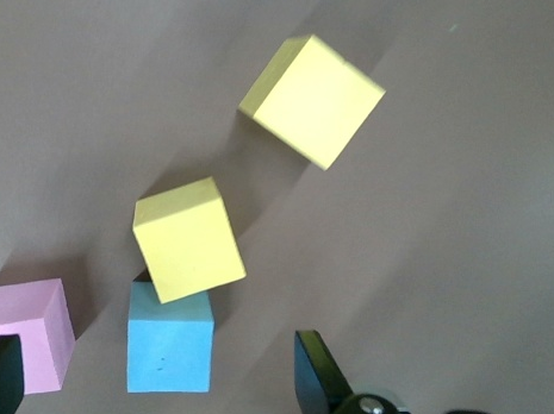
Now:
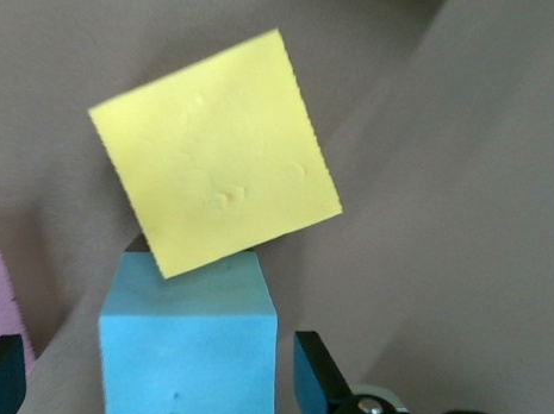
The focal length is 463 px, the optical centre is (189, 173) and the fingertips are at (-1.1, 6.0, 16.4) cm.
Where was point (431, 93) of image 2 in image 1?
[301, 208]
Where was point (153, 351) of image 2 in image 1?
[152, 337]
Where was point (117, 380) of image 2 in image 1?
[134, 351]
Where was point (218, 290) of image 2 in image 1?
[186, 308]
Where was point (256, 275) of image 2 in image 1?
[205, 300]
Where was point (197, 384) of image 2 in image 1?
[173, 354]
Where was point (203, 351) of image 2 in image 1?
[177, 338]
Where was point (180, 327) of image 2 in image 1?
[167, 326]
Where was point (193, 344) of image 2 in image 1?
[172, 334]
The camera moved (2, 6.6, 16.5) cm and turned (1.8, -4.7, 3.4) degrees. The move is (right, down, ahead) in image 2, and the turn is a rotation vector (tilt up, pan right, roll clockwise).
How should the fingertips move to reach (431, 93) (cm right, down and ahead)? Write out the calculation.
In image 1: (301, 208)
Lens distortion: small
With the camera's turn undone = (301, 208) rotated by (-1.8, 4.7, -3.4) degrees = (345, 216)
Shift in y = 216 - 93 = 123 px
Pixels from centre = 216 - 173 = 43 px
Depth = (focal length * move down - pixels from centre * move ahead) / shift = (463 * 6.6 - 43 * 16.5) / 123 = (3055.8 - 709.5) / 123 = 2346.3 / 123 = 19.1 cm
Right of the camera = (x - centre x) * depth / focal length = (431 - 189) * 19.1 / 463 = 10.0 cm
Down from the camera = (y - centre y) * depth / focal length = (93 - 173) * 19.1 / 463 = -3.3 cm
From the fingertips = (right, down, depth) - fingertips = (10.0, -3.3, 19.1) - (-1.1, 6.0, 16.4) = (11.1, -9.3, 2.7) cm
Between the fingers? no
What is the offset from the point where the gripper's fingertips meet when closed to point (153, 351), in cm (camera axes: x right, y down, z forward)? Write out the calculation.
In image 1: (152, 337)
Lens distortion: small
With the camera's turn undone = (152, 337) rotated by (-1.8, 4.7, -3.4) degrees = (200, 354)
Shift in x = 200 - 153 = 47 px
Pixels from centre = 200 - 189 = 11 px
Depth = (focal length * move right - pixels from centre * move ahead) / shift = (463 * 2 - 11 * 16.5) / 47 = (926 - 181.5) / 47 = 744.5 / 47 = 15.8 cm
Right of the camera = (x - centre x) * depth / focal length = (153 - 189) * 15.8 / 463 = -1.2 cm
Down from the camera = (y - centre y) * depth / focal length = (351 - 173) * 15.8 / 463 = 6.1 cm
From the fingertips = (right, down, depth) - fingertips = (-1.2, 6.1, 15.8) - (-1.1, 6.0, 16.4) = (-0.1, 0.1, -0.6) cm
Between the fingers? yes
